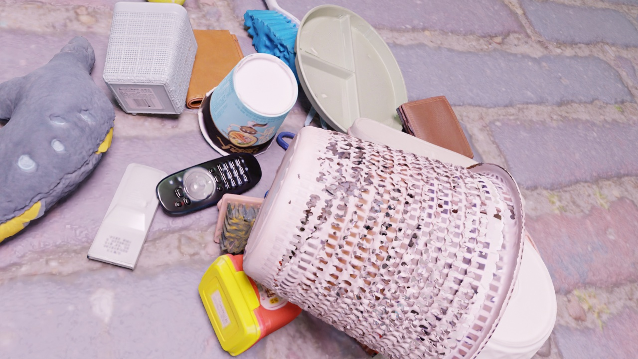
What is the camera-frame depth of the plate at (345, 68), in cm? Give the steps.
Edges: (342, 7), (342, 132)
Physical size across the view ≈ 19.2 cm
Size in the image = 132 - 7 = 125 px
Focal length ≈ 460 px
Distance from the camera = focal length · physical size / size in the image = 460 · 19.2 / 125 = 70.7 cm
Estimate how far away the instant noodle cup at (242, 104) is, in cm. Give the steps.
Edges: (275, 56), (218, 152)
Physical size across the view ≈ 13.9 cm
Size in the image = √((275 - 218)² + (152 - 56)²) = 112 px
Distance from the camera = focal length · physical size / size in the image = 460 · 13.9 / 112 = 57.1 cm
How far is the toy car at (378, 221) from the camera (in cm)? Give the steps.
Edges: (381, 198), (381, 244)
Physical size across the view ≈ 6.1 cm
Size in the image = 244 - 198 = 46 px
Distance from the camera = focal length · physical size / size in the image = 460 · 6.1 / 46 = 61.0 cm
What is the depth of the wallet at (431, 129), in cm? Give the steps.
Edges: (441, 95), (471, 158)
Physical size across the view ≈ 11.2 cm
Size in the image = √((471 - 441)² + (158 - 95)²) = 70 px
Distance from the camera = focal length · physical size / size in the image = 460 · 11.2 / 70 = 73.6 cm
